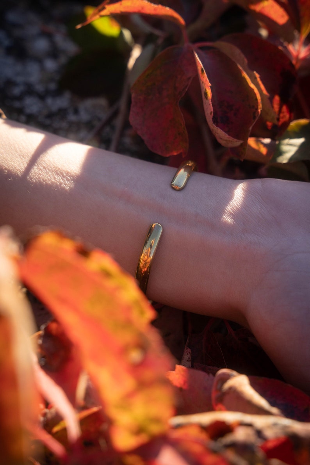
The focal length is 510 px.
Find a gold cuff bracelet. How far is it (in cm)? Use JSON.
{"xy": [148, 255], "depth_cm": 20.0}
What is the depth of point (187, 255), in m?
0.20
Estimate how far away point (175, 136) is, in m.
0.21
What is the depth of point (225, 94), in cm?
21.2
